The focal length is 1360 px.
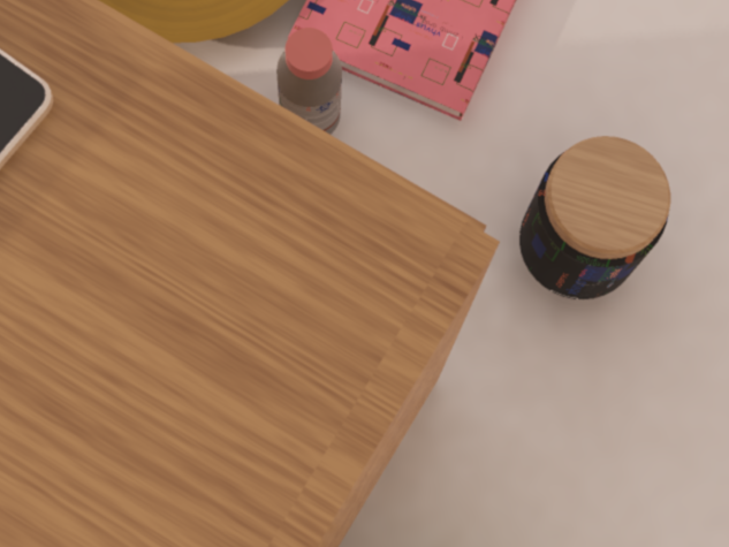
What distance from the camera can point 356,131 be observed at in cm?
96.4

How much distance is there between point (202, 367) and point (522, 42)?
49.1 centimetres

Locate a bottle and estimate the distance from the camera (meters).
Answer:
(311, 78), 0.870 meters

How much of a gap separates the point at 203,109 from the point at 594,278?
35.3cm

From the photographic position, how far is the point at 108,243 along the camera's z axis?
594mm

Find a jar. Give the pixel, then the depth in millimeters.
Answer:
(594, 217), 836 millimeters

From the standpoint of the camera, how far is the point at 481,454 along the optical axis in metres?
0.907

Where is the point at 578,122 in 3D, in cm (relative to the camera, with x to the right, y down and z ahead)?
(15.3, -10.8, 97.1)

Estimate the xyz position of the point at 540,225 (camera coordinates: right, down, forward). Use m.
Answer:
(0.112, -0.031, 0.861)

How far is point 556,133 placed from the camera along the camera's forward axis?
96.8 centimetres

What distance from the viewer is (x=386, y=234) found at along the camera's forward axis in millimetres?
599

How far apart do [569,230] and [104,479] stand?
0.372m

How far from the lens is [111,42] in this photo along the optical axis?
61.8 cm

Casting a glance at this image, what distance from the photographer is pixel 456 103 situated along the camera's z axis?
3.134ft

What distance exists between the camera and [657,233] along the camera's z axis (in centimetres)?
83.6
